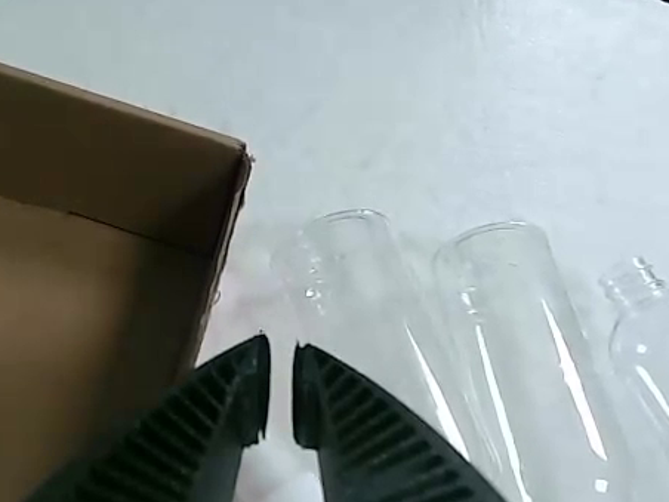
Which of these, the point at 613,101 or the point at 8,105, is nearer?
the point at 8,105

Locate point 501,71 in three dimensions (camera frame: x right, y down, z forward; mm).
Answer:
(84, -91, 345)

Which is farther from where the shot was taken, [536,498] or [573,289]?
[573,289]

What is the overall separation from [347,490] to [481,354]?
153 millimetres

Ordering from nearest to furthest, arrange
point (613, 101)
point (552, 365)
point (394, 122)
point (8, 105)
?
point (8, 105) < point (552, 365) < point (394, 122) < point (613, 101)

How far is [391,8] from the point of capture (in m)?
0.349

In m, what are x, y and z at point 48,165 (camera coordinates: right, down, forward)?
(-0.088, -0.026, 0.204)

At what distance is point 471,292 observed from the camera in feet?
0.828

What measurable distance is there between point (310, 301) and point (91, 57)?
135mm

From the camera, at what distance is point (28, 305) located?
0.198 m

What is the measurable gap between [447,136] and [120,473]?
239 millimetres

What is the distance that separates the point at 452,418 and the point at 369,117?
13.8cm

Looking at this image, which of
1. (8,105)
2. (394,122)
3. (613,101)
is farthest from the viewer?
(613,101)

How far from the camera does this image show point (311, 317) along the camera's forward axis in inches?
8.84

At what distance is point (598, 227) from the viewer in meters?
0.297

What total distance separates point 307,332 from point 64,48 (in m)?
0.152

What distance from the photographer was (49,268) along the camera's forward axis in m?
0.208

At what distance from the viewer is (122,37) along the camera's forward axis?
0.277 metres

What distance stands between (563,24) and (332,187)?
0.212m

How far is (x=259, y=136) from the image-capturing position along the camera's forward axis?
268 mm

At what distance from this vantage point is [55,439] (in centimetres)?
17.9

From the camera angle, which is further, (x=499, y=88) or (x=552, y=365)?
(x=499, y=88)

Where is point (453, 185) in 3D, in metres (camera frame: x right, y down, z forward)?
(0.050, -0.028, 0.285)
